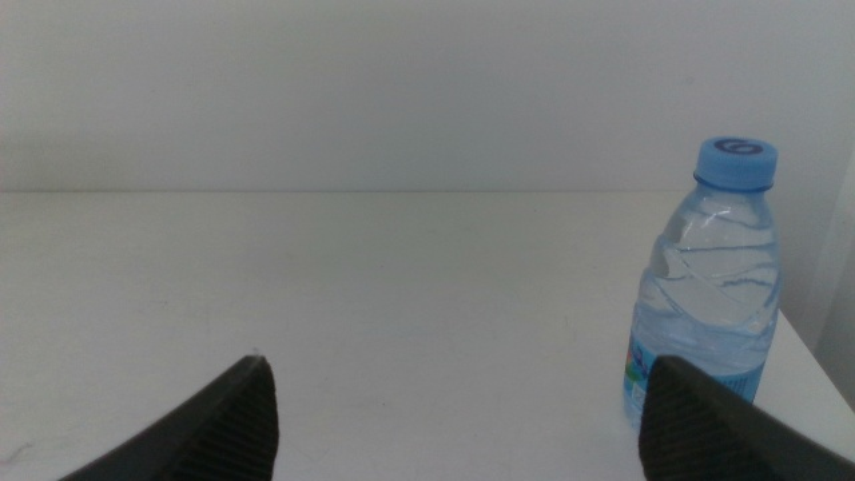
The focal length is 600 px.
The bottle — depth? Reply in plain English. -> From the lens, the bottle is about 27.0 centimetres away.
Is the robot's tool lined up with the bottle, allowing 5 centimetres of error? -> No.
